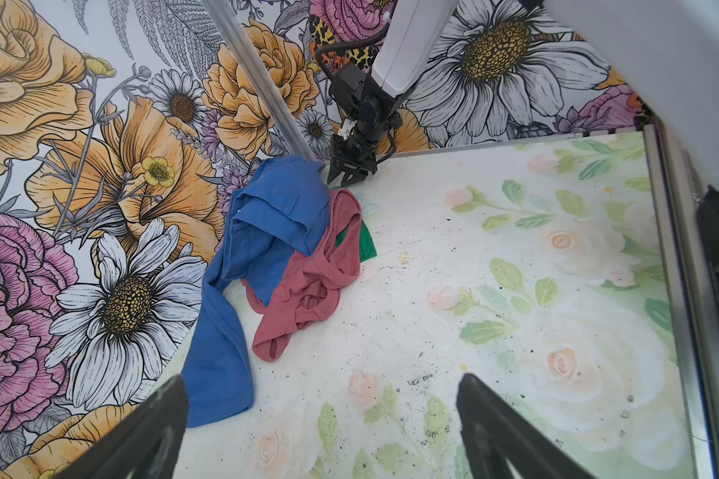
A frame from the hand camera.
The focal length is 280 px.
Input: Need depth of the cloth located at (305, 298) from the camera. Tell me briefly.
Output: I'd say 45.6 cm.
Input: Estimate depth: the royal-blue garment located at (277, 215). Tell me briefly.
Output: Estimated at 45.3 cm.
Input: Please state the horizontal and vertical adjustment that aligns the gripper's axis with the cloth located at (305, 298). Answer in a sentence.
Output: Move the gripper 2.8 cm to the left and 20.2 cm down.
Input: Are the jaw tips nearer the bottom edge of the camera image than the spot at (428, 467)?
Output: No.
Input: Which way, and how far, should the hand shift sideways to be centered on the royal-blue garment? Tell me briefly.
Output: My estimate is 7.2 cm to the left.
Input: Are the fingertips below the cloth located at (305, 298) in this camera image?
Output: Yes.
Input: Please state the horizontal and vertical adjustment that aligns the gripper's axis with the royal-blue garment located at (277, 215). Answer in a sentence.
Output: The gripper should go 7.2 cm to the left and 8.6 cm down.
